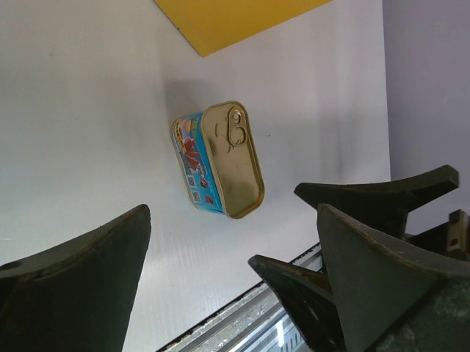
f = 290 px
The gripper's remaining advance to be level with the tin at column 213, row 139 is 9.3 cm.
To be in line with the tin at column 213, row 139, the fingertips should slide 1.7 cm to the left.
